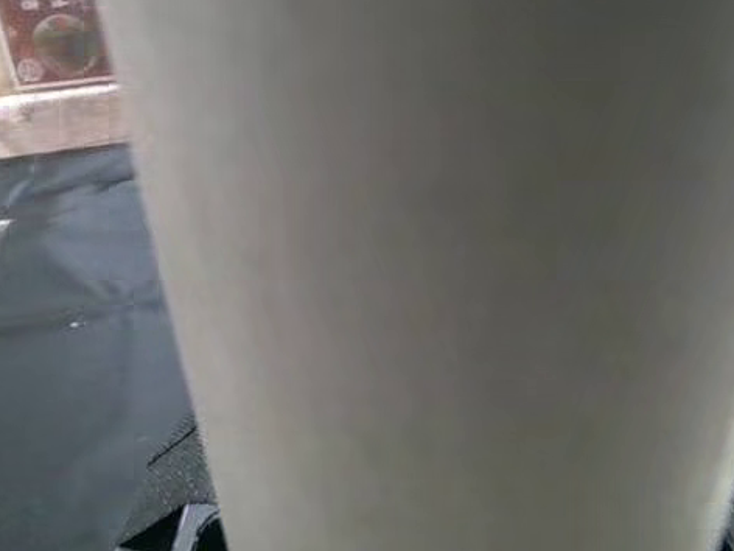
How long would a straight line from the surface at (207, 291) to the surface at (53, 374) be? 13.8in
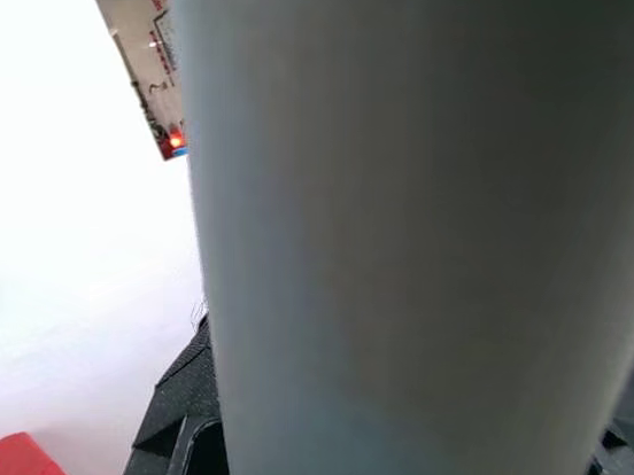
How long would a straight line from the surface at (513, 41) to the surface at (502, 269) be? 0.8in
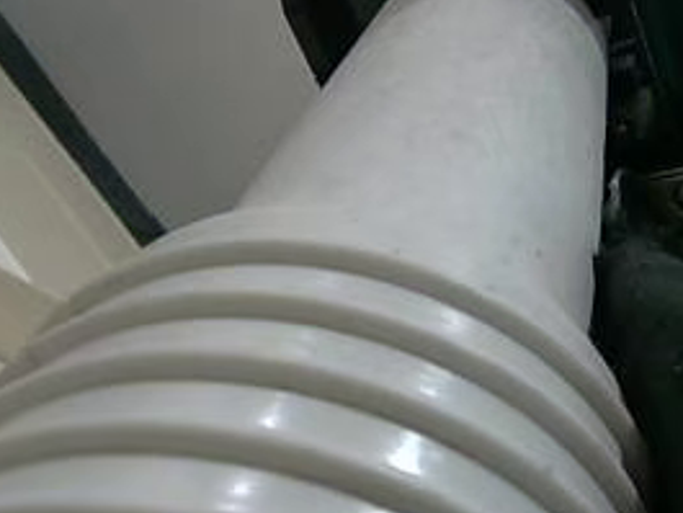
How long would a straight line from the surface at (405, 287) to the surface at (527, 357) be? 0.4in
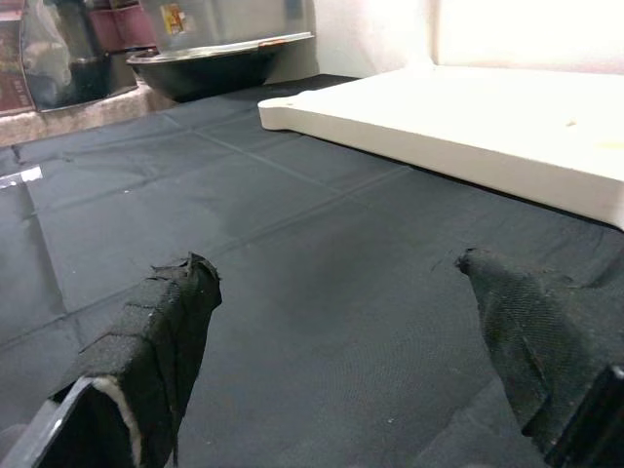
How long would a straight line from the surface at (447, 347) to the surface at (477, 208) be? 6.7in
